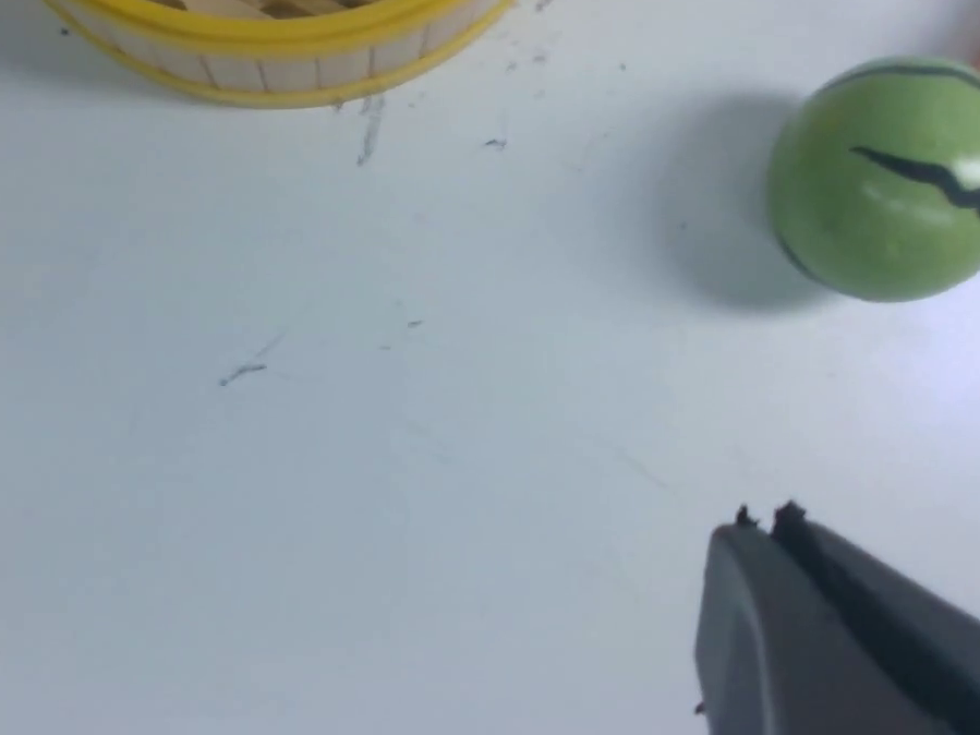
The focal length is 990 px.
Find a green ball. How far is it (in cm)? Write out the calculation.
Position in the image: (900, 177)
Endpoints: (900, 58), (900, 300)
Span in pixels = 300 - 58 = 242 px
Actual span: about 7.1 cm
Distance = focal length * actual span / span in pixels = 990 * 7.1 / 242 = 29.0 cm
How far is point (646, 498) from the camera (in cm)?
34.7
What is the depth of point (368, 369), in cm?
35.0
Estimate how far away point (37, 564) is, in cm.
34.9
